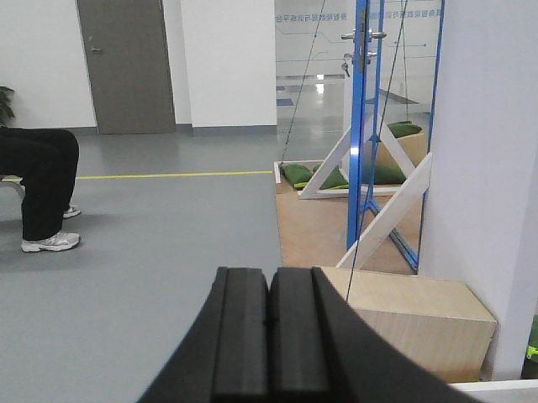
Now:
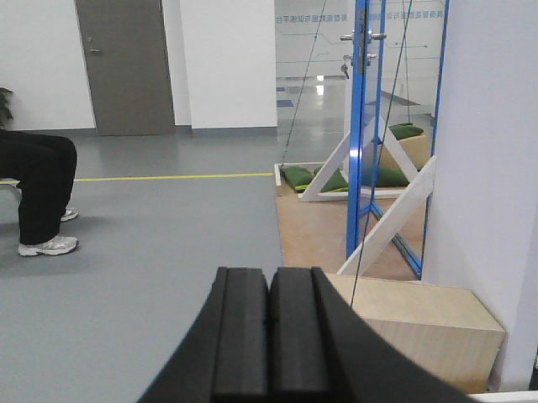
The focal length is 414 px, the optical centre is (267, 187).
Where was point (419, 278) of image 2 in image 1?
[416, 272]
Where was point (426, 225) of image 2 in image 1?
[422, 220]
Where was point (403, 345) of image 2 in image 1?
[398, 335]
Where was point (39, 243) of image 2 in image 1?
[41, 239]
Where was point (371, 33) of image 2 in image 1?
[371, 31]
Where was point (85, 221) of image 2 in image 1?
[87, 218]
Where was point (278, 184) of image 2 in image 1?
[278, 181]
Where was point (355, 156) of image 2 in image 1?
[355, 154]
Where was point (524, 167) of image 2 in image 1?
[516, 162]
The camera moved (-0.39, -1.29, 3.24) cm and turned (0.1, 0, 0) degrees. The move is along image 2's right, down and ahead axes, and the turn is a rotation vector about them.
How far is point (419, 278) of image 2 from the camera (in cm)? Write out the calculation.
Same point in image 1: (416, 272)
Lens distortion: small
Corrected for the turn = (416, 272) rotated by (-0.1, 0, 0) degrees = (416, 273)
Parallax in y = 273 − 278 = -5 px, too small to triangulate
Estimated depth ≈ 184.3 cm
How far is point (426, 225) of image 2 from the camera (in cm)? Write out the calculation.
Same point in image 1: (422, 220)
Lens distortion: small
Corrected for the turn = (422, 220) rotated by (-0.1, 0, 0) degrees = (422, 221)
Parallax in x = 422 − 426 = -4 px, too small to triangulate
Estimated depth ≈ 169.8 cm
